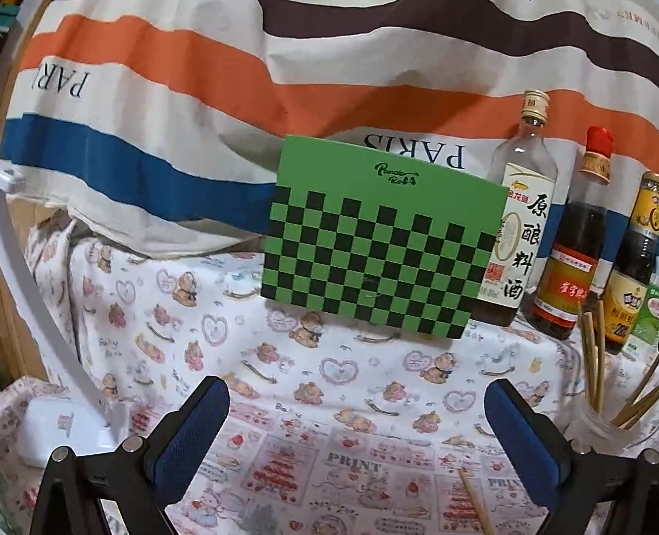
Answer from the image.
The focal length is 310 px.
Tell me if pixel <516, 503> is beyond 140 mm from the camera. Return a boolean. True
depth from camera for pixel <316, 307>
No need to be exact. 244 mm.
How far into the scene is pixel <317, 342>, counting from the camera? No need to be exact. 275 mm.
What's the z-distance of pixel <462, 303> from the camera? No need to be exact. 225 mm.
